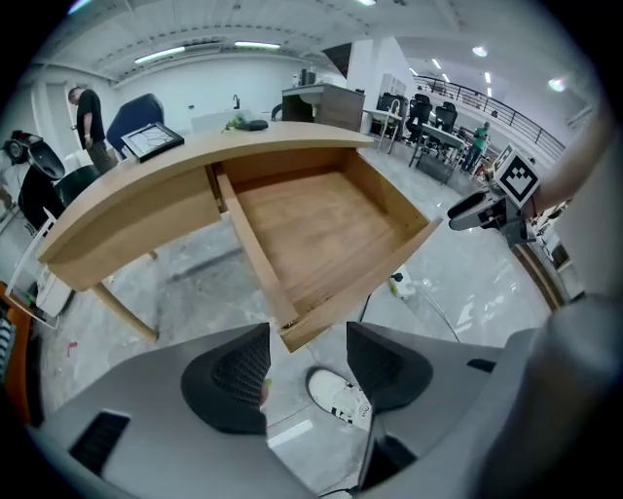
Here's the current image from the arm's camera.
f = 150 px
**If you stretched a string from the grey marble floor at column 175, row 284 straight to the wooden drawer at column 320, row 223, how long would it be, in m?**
0.626 meters

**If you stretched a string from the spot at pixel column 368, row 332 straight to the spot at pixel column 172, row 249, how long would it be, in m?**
0.868 meters

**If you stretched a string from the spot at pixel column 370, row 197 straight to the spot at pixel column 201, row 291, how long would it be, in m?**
0.641 meters

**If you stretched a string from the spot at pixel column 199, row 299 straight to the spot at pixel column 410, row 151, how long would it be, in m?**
3.622 meters

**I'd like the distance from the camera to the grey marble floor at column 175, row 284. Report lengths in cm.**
The camera is 46.5 centimeters from the grey marble floor at column 175, row 284.

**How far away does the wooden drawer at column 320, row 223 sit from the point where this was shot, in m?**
That's 0.267 meters.

